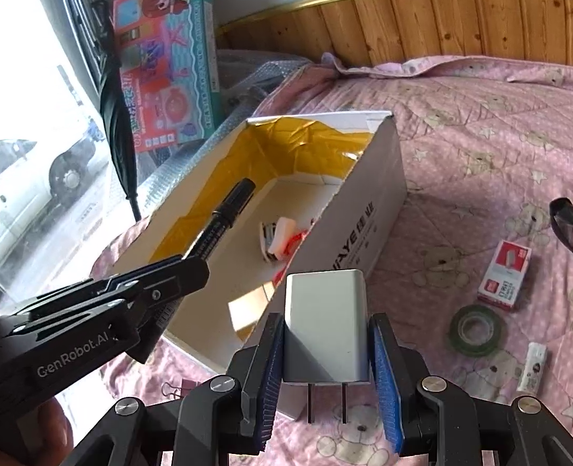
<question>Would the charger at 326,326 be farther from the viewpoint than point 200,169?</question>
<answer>no</answer>
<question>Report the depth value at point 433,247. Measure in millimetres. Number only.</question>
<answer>326</answer>
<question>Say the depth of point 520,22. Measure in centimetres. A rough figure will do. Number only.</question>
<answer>39</answer>
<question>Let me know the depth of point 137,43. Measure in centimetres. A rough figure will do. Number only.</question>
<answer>69</answer>
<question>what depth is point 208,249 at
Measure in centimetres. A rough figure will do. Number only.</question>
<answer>19</answer>
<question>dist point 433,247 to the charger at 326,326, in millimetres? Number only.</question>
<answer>261</answer>
